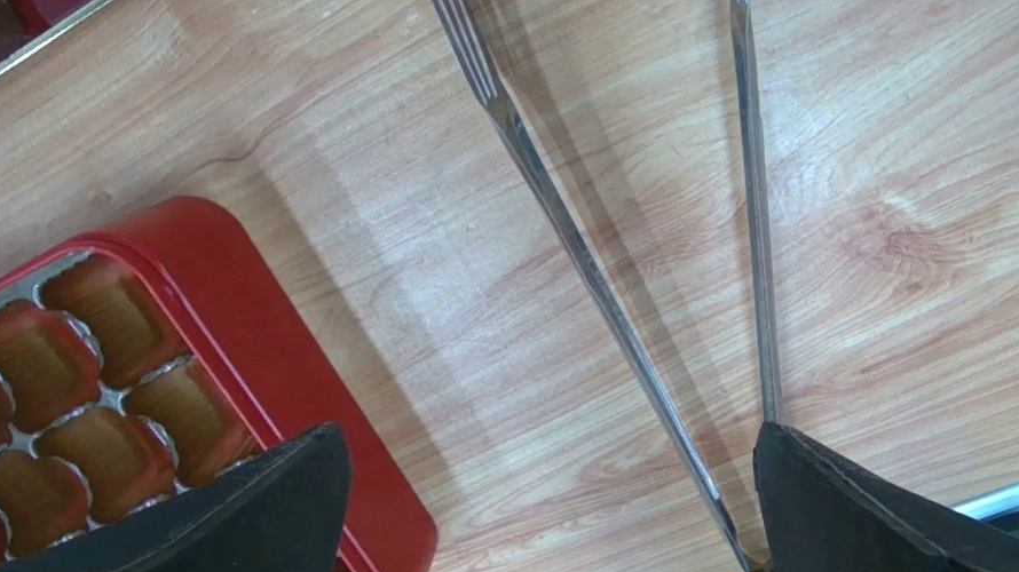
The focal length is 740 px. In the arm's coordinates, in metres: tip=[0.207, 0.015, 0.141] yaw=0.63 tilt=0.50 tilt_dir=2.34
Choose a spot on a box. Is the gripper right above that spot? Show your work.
Box: pixel (54, 408)
Going straight down, the gripper lands at: (581, 267)
Gap right in the picture ~ -0.188 m
Gap up in the picture ~ -0.044 m
Picture right, in the arm's axes = (cos(yaw), sin(yaw)) = (cos(0.63), sin(0.63)) = (0.808, 0.589)
Picture up, in the arm's axes = (-sin(yaw), cos(yaw)) = (-0.589, 0.808)
Move = gap right * picture right + gap up * picture up = -0.188 * (0.808, 0.589) + (-0.044) * (-0.589, 0.808) = (-0.126, -0.146) m
New position = tip + move = (0.207, 0.015) + (-0.126, -0.146) = (0.081, -0.131) m
Distance to move = sqrt((-0.126)**2 + (-0.146)**2) = 0.193 m
Lined up (within 0.02 m)? 0.193 >= 0.02, so no
